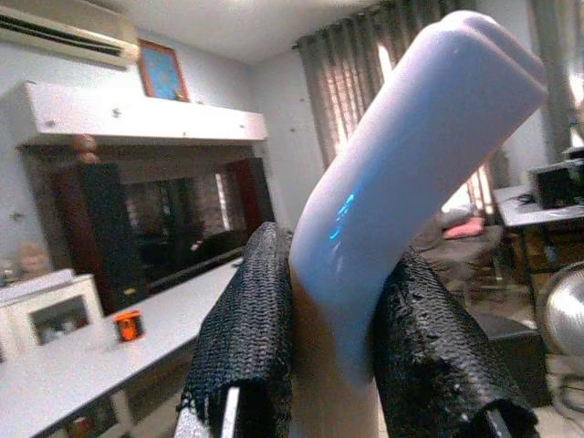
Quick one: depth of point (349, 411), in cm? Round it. 8 cm
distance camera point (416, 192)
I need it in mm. 67 mm
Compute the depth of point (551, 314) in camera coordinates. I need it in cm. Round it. 130 cm
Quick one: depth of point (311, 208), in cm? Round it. 7 cm
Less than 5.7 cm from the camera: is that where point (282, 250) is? Nope
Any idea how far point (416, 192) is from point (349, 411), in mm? 50 mm
